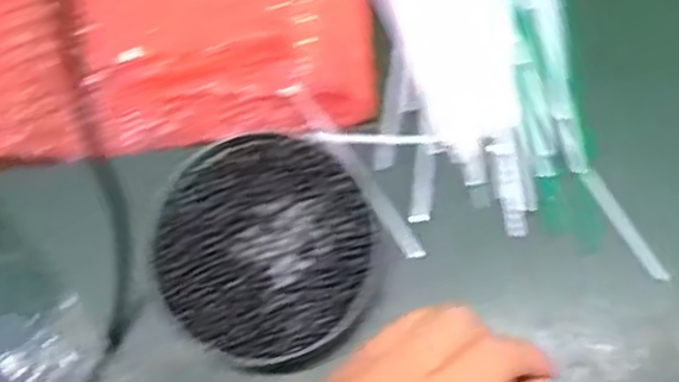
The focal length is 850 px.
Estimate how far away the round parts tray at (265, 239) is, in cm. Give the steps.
Edges: (265, 133), (265, 374)
True span ≈ 11.9 cm
Span in pixels = 374 - 133 = 241 px
Distance from the camera = focal length · true span / span in pixels = 850 · 11.9 / 241 = 42.0 cm
